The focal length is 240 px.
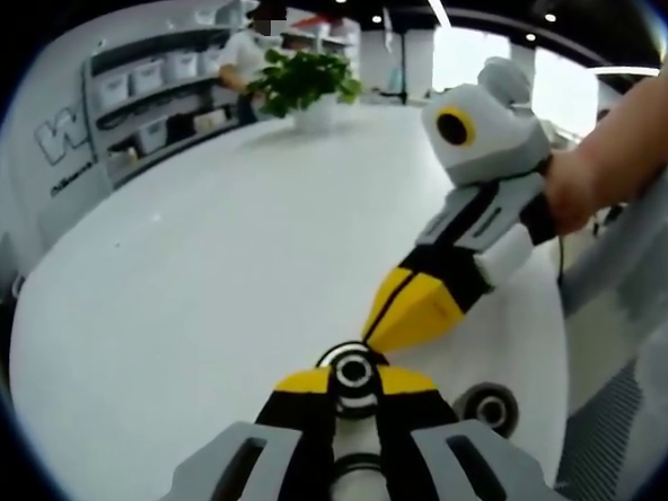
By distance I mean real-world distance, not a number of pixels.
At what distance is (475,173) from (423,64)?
17.410 ft

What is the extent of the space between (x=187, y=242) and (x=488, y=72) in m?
0.346

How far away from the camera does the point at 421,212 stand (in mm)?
278

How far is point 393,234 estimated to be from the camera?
24.8 cm

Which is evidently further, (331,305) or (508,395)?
(331,305)

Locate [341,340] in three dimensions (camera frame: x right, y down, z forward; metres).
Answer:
(0.005, 0.062, 0.157)

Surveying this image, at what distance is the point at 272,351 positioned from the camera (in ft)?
0.502

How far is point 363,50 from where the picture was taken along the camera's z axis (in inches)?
142.71

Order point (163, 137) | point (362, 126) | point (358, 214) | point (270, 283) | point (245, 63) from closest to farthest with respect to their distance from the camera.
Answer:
point (270, 283) < point (358, 214) < point (362, 126) < point (245, 63) < point (163, 137)

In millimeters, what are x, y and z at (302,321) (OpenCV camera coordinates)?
(-24, 52, 172)

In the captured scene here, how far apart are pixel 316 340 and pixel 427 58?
5433 millimetres

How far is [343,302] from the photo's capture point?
182 mm

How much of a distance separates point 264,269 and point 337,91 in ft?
2.120

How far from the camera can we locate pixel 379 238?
243 millimetres

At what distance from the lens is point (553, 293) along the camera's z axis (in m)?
0.158

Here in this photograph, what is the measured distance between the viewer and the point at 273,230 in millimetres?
270

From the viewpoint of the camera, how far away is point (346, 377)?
114mm

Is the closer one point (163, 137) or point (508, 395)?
point (508, 395)

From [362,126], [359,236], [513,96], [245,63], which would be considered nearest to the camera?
[513,96]

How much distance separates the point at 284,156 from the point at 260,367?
0.473 metres

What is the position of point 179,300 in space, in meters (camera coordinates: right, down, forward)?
(-0.149, 0.047, 0.193)

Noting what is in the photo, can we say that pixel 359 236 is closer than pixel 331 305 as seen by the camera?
No

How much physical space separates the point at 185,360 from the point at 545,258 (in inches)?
14.52
